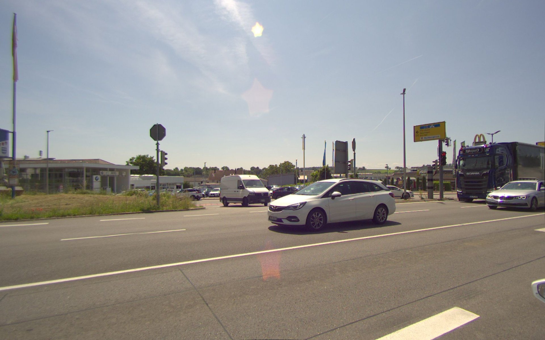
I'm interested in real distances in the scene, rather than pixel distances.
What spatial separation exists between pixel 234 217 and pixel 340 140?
16847mm

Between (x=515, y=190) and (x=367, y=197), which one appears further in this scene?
(x=515, y=190)

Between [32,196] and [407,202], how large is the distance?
2460cm

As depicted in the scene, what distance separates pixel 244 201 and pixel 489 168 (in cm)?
1697

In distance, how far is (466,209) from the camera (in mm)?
13104

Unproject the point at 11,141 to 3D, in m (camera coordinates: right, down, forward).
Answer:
(-16.48, -1.82, 17.51)

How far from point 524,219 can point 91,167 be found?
71296 millimetres

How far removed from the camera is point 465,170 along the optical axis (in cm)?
1929

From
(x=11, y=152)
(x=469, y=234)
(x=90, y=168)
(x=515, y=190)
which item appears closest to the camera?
(x=469, y=234)

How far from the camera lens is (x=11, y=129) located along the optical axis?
1747 cm

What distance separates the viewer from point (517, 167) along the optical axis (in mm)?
19725

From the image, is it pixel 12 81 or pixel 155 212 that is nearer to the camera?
pixel 155 212

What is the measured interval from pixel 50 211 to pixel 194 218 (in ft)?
19.5

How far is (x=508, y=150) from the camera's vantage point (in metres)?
19.4

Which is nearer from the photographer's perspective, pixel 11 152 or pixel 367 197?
pixel 367 197

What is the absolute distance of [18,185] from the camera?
2082 centimetres

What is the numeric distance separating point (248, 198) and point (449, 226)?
14829 mm

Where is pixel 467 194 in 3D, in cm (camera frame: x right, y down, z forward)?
(1359, 151, 1972)

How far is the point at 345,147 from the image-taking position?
2561 cm

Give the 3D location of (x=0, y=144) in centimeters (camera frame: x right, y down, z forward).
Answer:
(-1638, -158, 1672)

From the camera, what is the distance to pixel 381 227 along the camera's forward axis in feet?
26.2

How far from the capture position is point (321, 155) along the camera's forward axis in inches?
1738

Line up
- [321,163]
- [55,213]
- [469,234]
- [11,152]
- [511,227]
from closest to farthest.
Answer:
[469,234], [511,227], [55,213], [11,152], [321,163]
